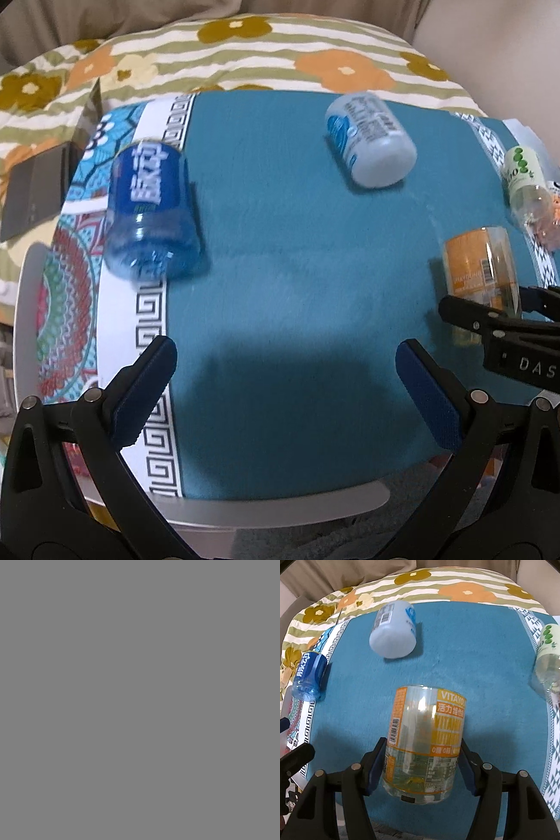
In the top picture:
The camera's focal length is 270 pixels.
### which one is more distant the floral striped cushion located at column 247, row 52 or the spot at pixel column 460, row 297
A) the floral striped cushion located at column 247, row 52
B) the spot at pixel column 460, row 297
A) the floral striped cushion located at column 247, row 52

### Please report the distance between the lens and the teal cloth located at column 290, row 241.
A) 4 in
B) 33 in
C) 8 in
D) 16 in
C) 8 in

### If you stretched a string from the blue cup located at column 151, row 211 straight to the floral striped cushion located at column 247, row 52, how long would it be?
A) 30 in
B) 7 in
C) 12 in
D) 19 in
A) 30 in

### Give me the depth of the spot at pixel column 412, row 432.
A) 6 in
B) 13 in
A) 6 in

